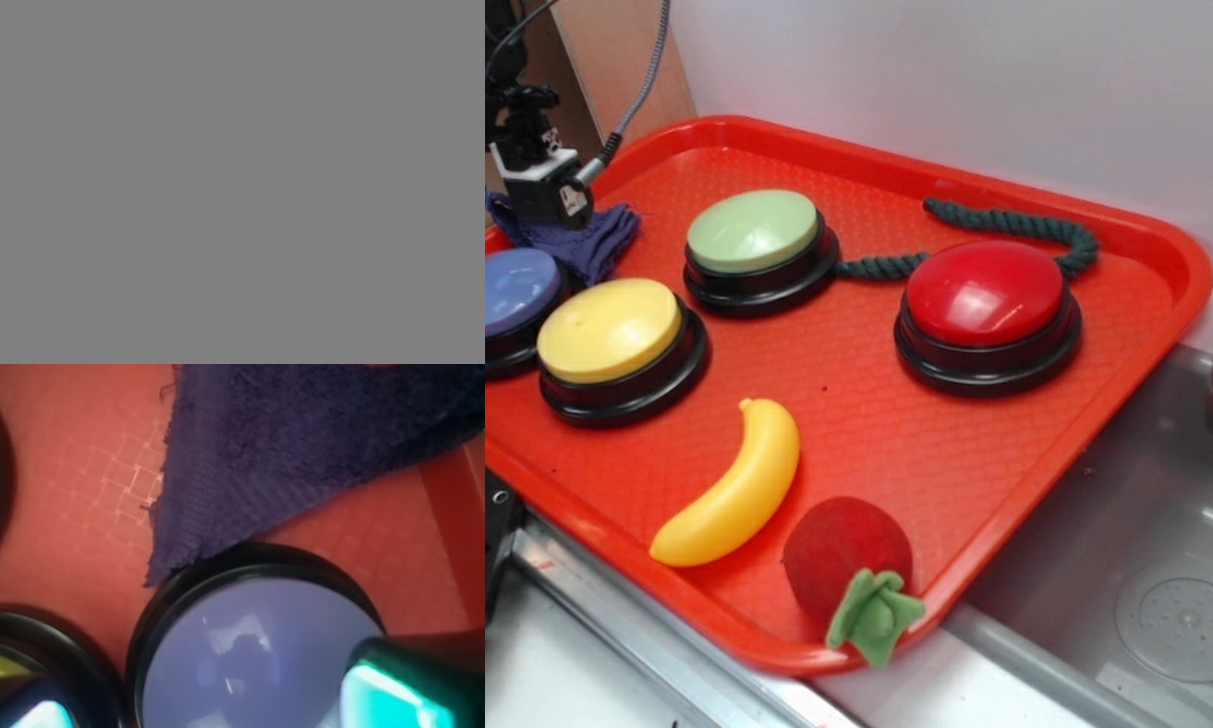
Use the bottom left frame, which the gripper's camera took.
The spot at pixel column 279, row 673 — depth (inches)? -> About 3.6 in.
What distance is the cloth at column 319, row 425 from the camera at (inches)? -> I'd say 4.4 in.
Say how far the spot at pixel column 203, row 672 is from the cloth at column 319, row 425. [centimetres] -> About 7.8 cm, straight-line.
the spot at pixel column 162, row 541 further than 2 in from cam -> Yes
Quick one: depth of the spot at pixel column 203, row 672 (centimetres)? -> The spot at pixel column 203, row 672 sits about 9.1 cm away.
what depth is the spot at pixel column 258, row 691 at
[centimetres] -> Somewhere near 9.2 cm.
